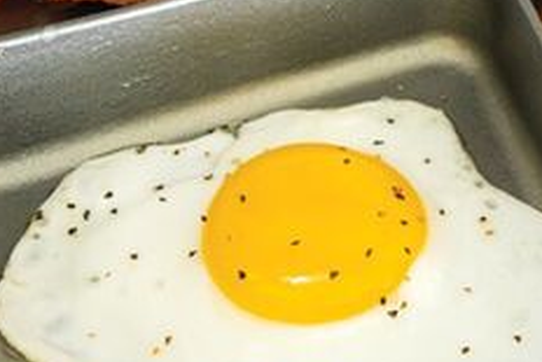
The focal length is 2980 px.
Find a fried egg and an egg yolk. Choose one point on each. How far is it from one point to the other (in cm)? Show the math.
Fried egg: pixel (304, 293), depth ≈ 52.9 cm
Egg yolk: pixel (311, 232), depth ≈ 53.3 cm
Difference across the image ≈ 1.0 cm
Depth difference = 53.3 − 52.9 = 0.4 cm
Distance = √(difference across the image² + depth difference²) = √(1.0² + 0.4²) = 1.1 cm
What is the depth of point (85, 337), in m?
0.53
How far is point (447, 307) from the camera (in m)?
0.54
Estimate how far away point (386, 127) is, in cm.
57.0
